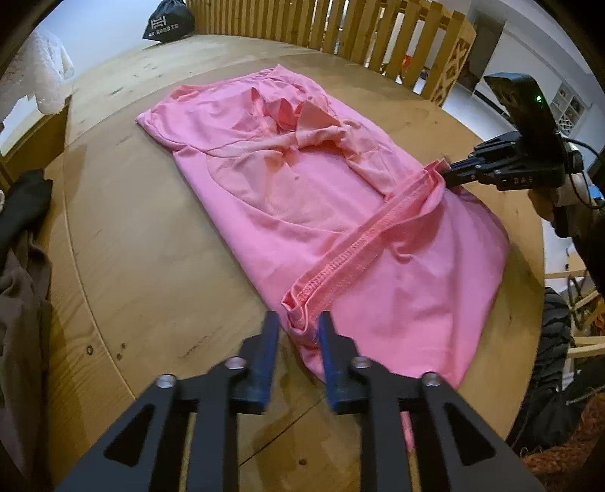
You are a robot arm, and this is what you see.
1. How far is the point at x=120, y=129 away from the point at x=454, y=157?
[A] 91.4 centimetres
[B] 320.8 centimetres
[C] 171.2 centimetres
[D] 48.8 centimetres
D
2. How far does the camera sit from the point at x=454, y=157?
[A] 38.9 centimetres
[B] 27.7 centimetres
B
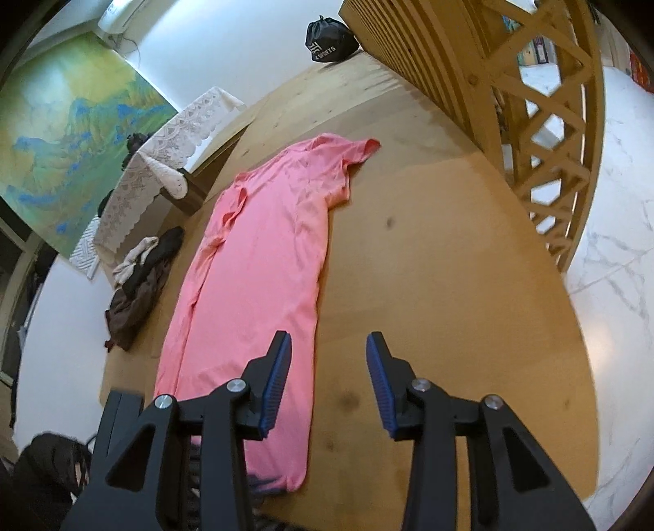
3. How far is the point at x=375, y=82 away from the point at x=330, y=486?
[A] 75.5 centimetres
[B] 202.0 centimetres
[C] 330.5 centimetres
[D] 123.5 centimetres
A
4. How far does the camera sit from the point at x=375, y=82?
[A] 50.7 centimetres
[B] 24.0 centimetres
A
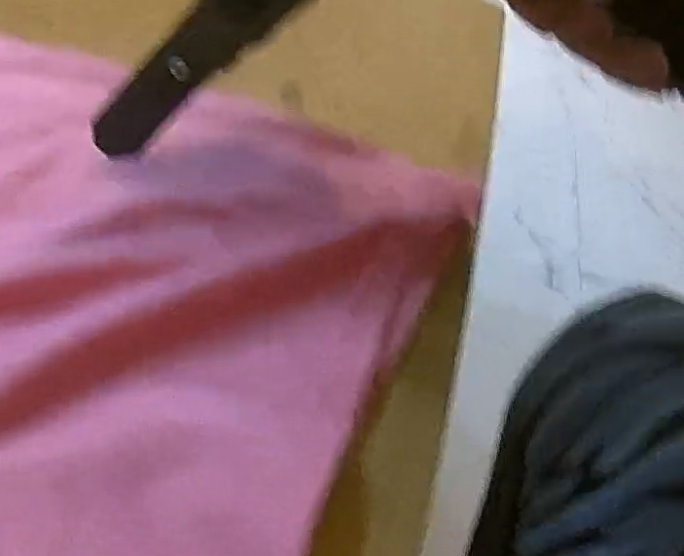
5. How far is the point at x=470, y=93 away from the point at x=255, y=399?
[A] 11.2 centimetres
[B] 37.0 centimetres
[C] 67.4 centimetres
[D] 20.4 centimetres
D
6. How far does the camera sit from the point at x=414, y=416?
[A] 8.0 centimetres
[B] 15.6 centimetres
B
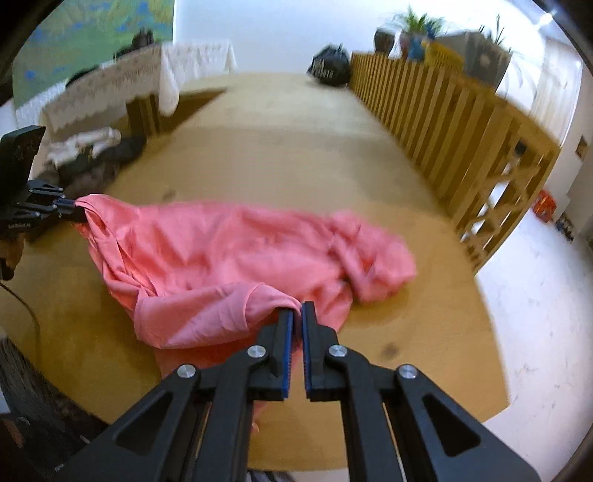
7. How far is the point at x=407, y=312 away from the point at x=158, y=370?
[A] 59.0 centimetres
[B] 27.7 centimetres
B
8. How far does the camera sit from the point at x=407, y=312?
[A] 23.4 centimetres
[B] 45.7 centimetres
A
